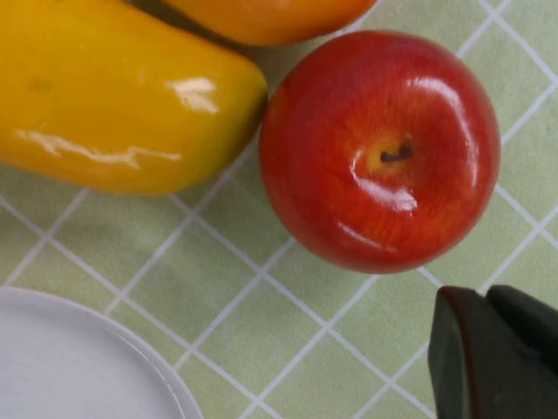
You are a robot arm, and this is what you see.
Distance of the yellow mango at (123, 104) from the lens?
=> 16.4 cm.
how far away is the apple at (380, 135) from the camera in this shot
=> 15.9 cm.
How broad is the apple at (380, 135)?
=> 7.7 cm.
